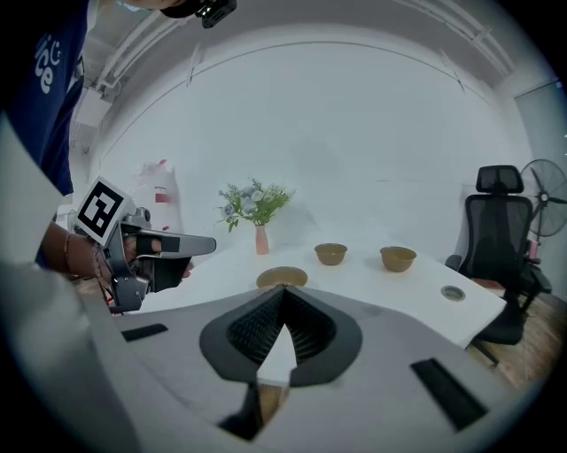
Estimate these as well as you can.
I need to know if pixel x=393, y=266 is closer than 30 inches to the camera. Write 1 for yes and 0 for no. -> 1
From the camera, how far is pixel x=236, y=114, in inches? -> 25.5
Quick check: how far is pixel x=379, y=241 from pixel x=393, y=266, in inches? -> 12.2
Are the camera and pixel x=379, y=241 separated by more than 10 inches? Write 1 for yes and 0 for no. -> 1
How far into the scene is pixel x=215, y=194, counting from the camera, in inches? -> 29.1
I need to know which is nearer the camera, pixel x=277, y=280 or pixel x=236, y=209. -> pixel x=277, y=280
